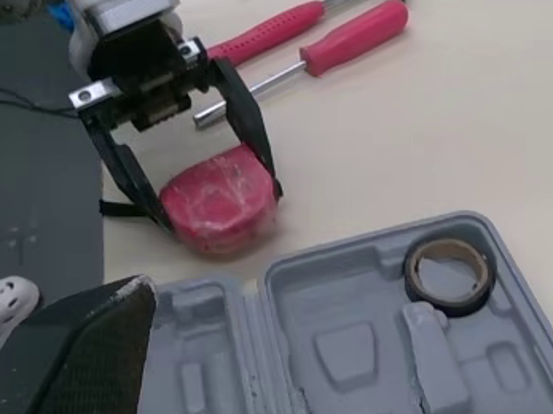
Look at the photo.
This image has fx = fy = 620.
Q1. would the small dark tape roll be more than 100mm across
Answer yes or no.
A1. no

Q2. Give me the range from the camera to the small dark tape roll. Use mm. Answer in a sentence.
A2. Its depth is about 304mm.

